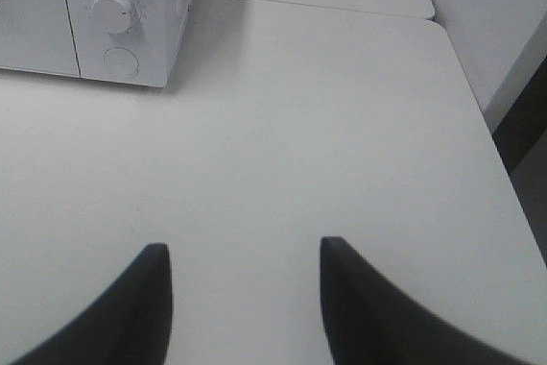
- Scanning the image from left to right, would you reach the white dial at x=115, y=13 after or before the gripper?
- before
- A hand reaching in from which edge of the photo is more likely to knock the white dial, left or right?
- left
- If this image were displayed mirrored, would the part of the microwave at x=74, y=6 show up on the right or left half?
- right
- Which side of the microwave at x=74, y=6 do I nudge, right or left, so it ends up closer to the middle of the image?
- left
